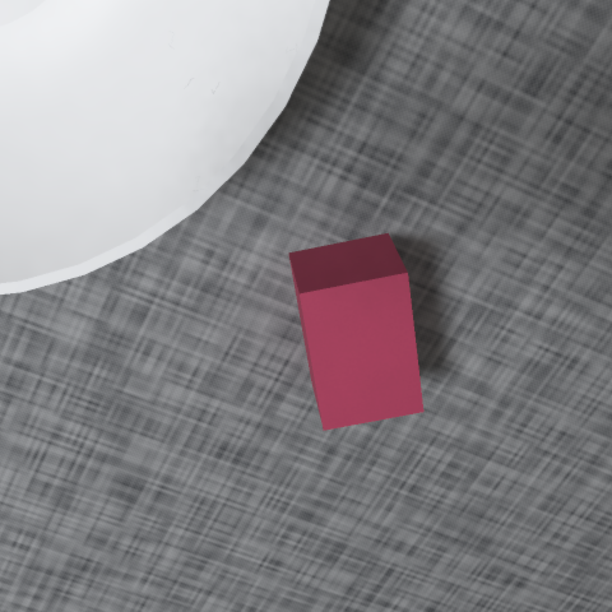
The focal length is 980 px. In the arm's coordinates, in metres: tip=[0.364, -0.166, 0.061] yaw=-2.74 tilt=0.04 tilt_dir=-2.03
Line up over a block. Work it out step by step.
Block: pixel (357, 330)
Where the gripper would land: (225, 149)
Gap right in the image ≈ 0.038 m
Gap up in the image ≈ -0.059 m
Image right, in the arm's axes = (cos(yaw), sin(yaw)) = (cos(-2.74), sin(-2.74)) = (-0.920, -0.391)
Image up, in the arm's axes = (-sin(yaw), cos(yaw)) = (0.391, -0.920)
Move = gap right · image right + gap up · image up = 0.038 · (-0.920, -0.391) + (-0.059) · (0.391, -0.920) = (-0.058, 0.039) m
Target = tip + move = (0.364, -0.166) + (-0.058, 0.039) = (0.306, -0.127) m
Length of the move = √((-0.058)² + 0.039²) = 0.070 m
Lined up before the move (within 0.02 m)? 0.070 ≥ 0.02, so no
